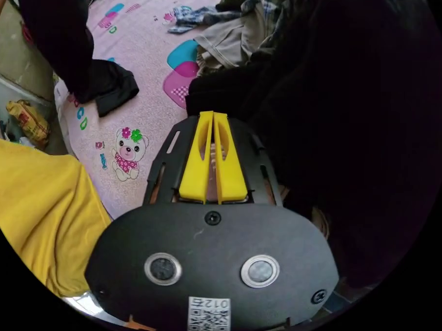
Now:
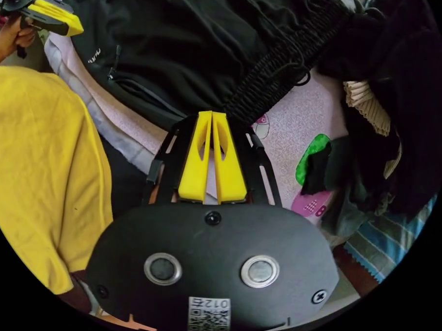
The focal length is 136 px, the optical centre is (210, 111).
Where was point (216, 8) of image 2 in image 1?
[127, 86]
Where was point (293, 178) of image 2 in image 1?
hidden
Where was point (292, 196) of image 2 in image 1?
hidden
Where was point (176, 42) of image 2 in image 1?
[106, 105]
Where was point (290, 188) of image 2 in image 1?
hidden
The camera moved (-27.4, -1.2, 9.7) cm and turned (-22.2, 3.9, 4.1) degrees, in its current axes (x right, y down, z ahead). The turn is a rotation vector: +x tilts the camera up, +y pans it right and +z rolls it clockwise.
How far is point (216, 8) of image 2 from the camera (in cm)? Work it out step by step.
In image 1: (127, 86)
Lens distortion: too large to triangulate
Depth by eye ≈ 17.9 cm
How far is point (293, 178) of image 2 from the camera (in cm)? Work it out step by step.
In image 1: hidden, so can't triangulate
Depth by eye ≈ 22.6 cm
